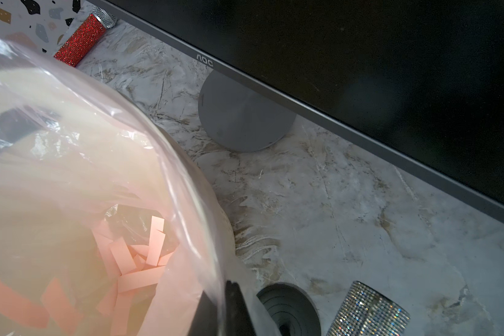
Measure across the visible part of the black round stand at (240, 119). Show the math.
True size ≈ 18.3 cm
Edges: (199, 97), (278, 139)
Size in pixels = √((278 − 199)² + (139 − 97)²) = 89 px
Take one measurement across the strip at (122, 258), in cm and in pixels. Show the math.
True size ≈ 4.9 cm
Edges: (115, 241), (129, 272)
Size in pixels = √((129 − 115)² + (272 − 241)²) = 34 px
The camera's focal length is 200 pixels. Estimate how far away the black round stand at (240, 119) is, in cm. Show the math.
Distance from the camera = focal length × true size ÷ size in pixels = 200 × 18.3 ÷ 89 = 41.1 cm
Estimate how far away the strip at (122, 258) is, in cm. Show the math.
Distance from the camera = focal length × true size ÷ size in pixels = 200 × 4.9 ÷ 34 = 28.8 cm
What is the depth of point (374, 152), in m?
0.179
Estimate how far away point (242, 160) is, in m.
0.396
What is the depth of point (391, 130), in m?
0.157
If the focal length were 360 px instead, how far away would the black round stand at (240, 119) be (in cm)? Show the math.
Distance from the camera = focal length × true size ÷ size in pixels = 360 × 18.3 ÷ 89 = 74.0 cm
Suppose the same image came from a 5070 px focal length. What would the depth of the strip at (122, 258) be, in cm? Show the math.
Distance from the camera = focal length × true size ÷ size in pixels = 5070 × 4.9 ÷ 34 = 730.7 cm
